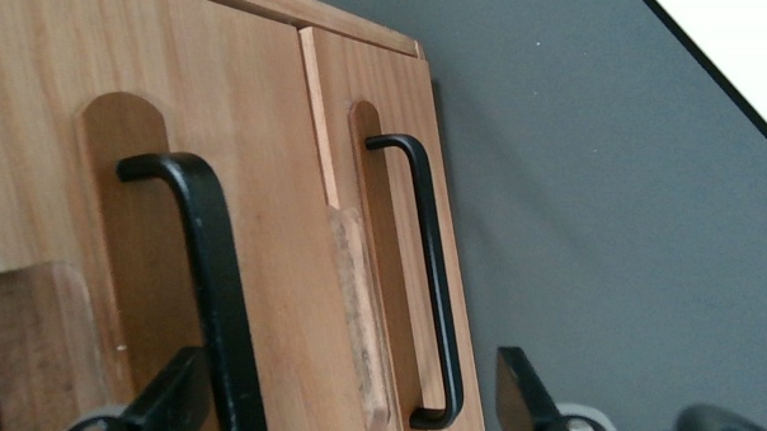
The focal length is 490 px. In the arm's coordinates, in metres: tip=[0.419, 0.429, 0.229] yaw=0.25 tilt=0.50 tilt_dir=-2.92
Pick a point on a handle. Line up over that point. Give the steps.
Handle: at (427, 418)
Going straight down, the gripper lands at: (524, 220)
Gap right in the picture ≈ -0.026 m
Gap up in the picture ≈ -0.098 m
Picture right, in the arm's axes = (cos(yaw), sin(yaw)) = (cos(0.25), sin(0.25)) = (0.969, 0.247)
Picture up, in the arm's axes = (-sin(yaw), cos(yaw)) = (-0.247, 0.969)
Move = gap right × picture right + gap up × picture up = -0.026 × (0.969, 0.247) + (-0.098) × (-0.247, 0.969) = (-0.001, -0.101) m
Target = tip + move = (0.419, 0.429) + (-0.001, -0.101) = (0.418, 0.328) m
Length of the move = √((-0.001)² + (-0.101)²) = 0.101 m
Already lined up (within 0.02 m)? 0.101 ≥ 0.02, so no
